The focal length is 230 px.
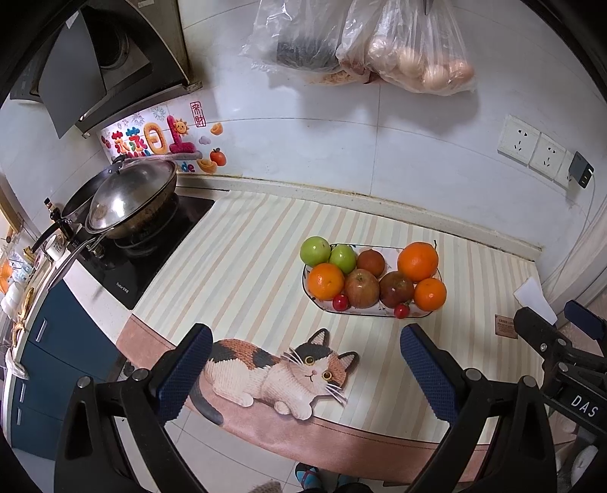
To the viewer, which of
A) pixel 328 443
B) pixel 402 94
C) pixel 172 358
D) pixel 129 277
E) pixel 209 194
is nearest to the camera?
pixel 172 358

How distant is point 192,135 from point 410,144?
597mm

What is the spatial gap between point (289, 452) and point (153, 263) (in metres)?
0.533

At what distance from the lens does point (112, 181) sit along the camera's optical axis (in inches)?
17.03

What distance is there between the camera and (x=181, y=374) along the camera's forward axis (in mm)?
76

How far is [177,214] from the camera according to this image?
639mm

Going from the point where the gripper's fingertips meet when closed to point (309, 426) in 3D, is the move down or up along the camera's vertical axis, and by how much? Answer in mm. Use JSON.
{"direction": "down", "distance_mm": 225}

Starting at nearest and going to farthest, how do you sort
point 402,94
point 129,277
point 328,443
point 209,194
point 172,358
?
point 172,358 < point 328,443 < point 402,94 < point 129,277 < point 209,194

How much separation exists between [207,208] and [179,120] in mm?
298

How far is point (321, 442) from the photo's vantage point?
27.0 centimetres

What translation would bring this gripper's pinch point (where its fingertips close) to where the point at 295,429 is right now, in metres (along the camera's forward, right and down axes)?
(0.156, -0.014, 0.230)

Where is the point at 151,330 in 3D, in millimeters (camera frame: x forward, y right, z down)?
(405, -328, 157)

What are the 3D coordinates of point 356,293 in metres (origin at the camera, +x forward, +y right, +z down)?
(0.372, 0.085, 0.060)

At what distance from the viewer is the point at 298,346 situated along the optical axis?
1.243 feet

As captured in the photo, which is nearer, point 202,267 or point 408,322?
point 408,322

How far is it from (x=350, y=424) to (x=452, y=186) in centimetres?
51.4

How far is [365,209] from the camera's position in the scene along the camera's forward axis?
571 millimetres

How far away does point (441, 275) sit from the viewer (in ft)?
1.449

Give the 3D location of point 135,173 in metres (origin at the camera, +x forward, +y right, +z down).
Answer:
(0.467, -0.447, -0.222)

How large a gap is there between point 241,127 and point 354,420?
66.7cm

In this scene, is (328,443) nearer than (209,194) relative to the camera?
Yes

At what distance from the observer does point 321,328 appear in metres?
0.397

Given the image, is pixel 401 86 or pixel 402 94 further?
pixel 402 94

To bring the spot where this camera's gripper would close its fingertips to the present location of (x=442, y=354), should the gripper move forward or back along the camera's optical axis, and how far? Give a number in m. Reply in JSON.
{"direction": "back", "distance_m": 0.051}

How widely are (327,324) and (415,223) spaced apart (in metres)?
0.343

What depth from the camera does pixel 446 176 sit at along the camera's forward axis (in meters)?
0.420

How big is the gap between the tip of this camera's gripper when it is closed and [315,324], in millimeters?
286
